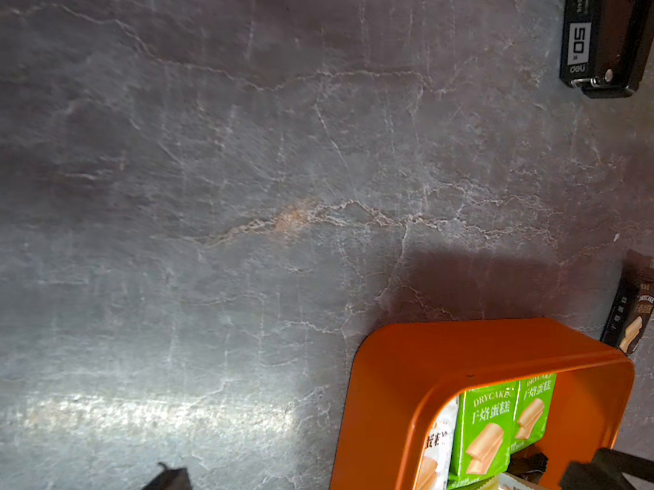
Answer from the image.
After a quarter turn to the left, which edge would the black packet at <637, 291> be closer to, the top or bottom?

top

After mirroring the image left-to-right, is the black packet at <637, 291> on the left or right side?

left

